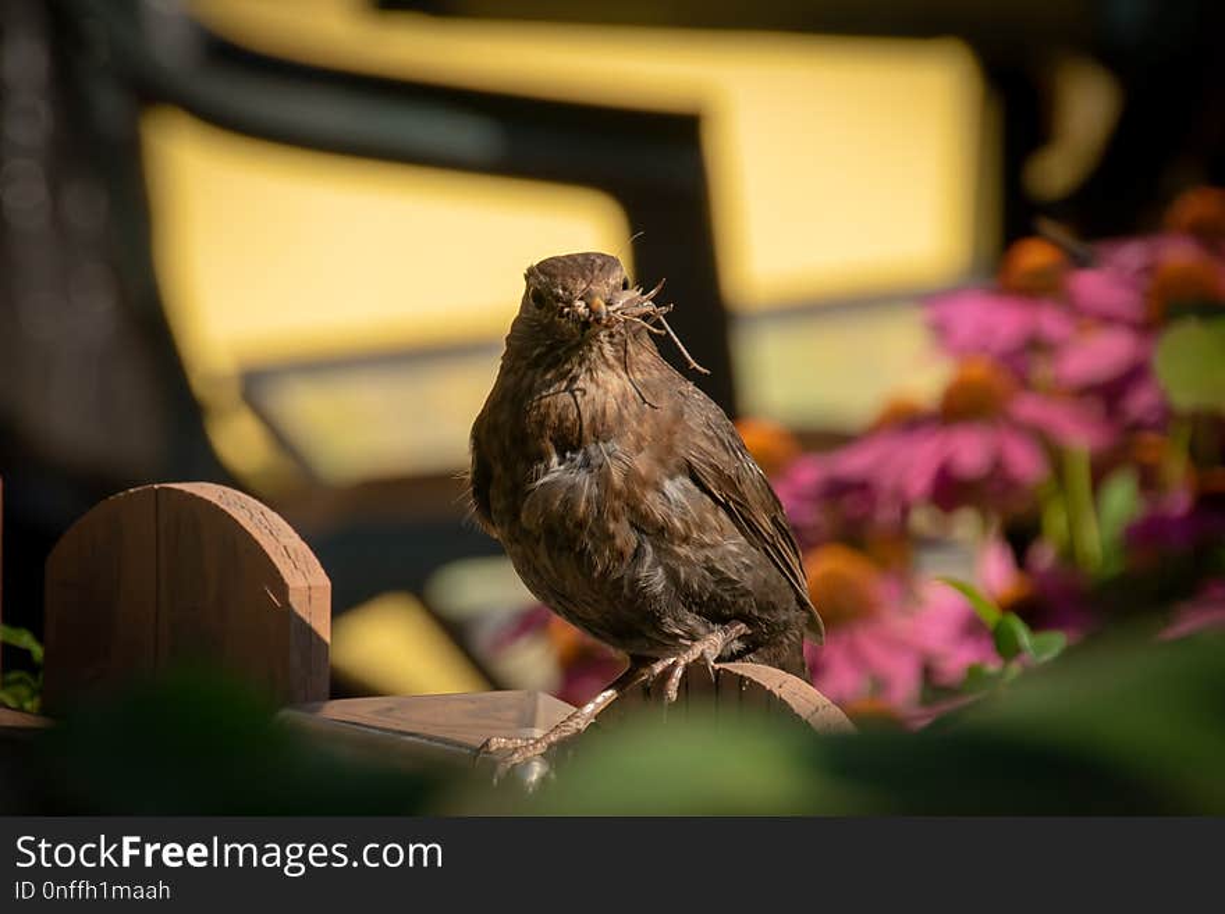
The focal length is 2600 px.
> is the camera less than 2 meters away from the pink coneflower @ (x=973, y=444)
Yes.
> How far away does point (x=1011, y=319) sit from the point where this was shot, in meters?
About 0.927 meters.
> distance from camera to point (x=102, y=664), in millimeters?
About 738 millimeters.
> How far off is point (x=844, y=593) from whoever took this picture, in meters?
About 0.871 meters.
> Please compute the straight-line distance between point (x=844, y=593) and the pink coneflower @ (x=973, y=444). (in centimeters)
About 7.2 centimeters.
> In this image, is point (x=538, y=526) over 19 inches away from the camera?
Yes.
